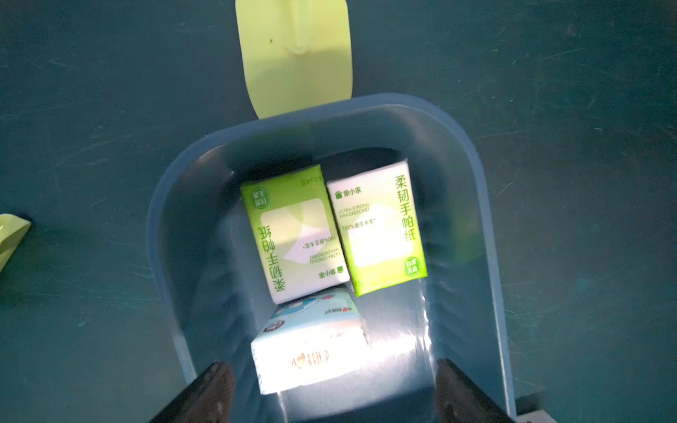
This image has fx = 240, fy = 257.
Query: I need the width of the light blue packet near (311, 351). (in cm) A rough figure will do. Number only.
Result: 6
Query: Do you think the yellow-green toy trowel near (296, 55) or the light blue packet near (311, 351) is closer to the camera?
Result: light blue packet
